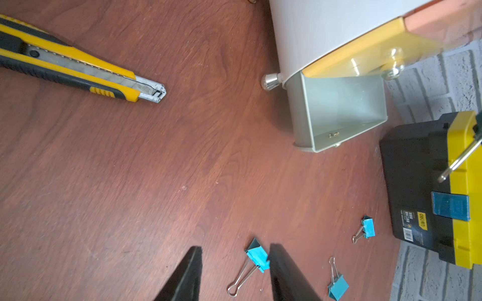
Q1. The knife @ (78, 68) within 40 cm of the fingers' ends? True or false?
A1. True

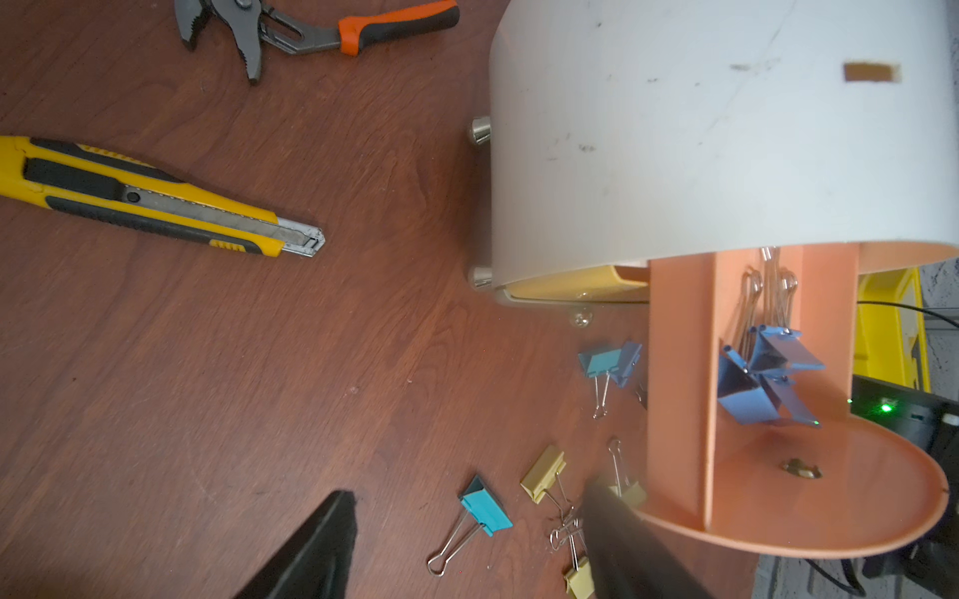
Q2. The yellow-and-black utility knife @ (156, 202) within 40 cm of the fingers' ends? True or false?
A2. True

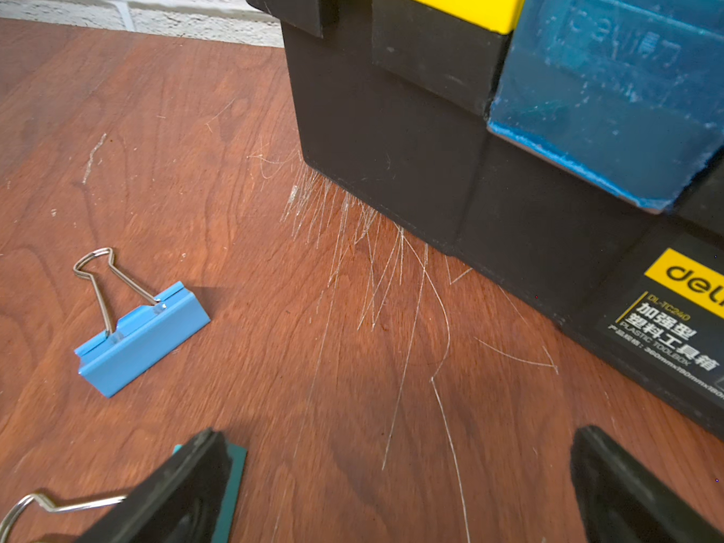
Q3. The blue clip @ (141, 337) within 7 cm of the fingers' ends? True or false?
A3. False

